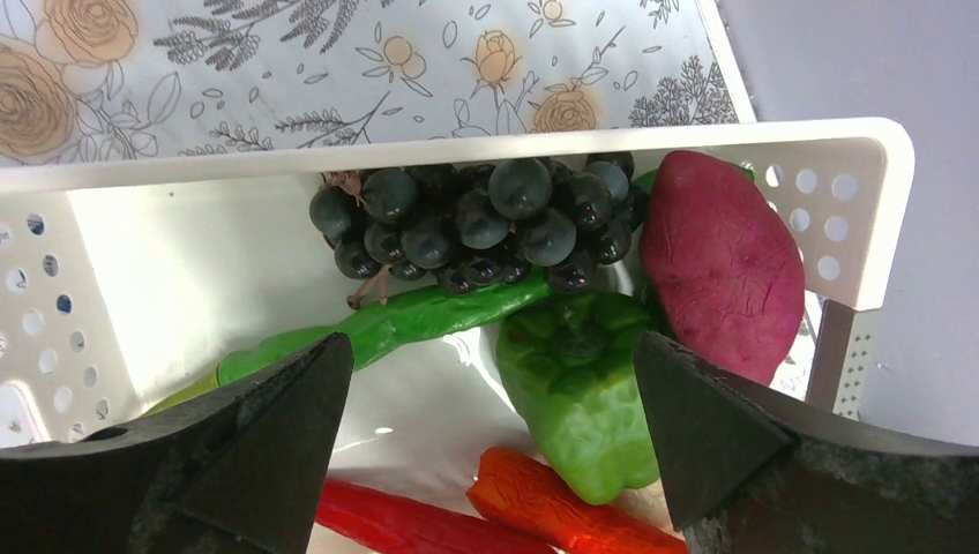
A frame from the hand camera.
Say which of the green pod and the red chili is closer to the gripper's fingertips. Tell me briefly. Answer: The green pod.
How far is the white basket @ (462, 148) beyond where the jaws currently end, along the gripper axis (mm)? Tell me briefly. Answer: Roughly 28 mm.
The magenta root: how far in front of the fingers, along the direction the hand points (mm)? Answer in a sentence. Answer: The magenta root is 30 mm ahead.
What lateral offset do the fingertips have to make up to be aligned with the magenta root (mm)? Tell me briefly. Answer: 78 mm right, approximately.
In order to align with the green pepper, should the arm translate left or right? Tell me briefly. Answer: Right for the green pepper.
Does the ray from the fingers go within 20 mm of the white basket? Return a boolean. Answer: False
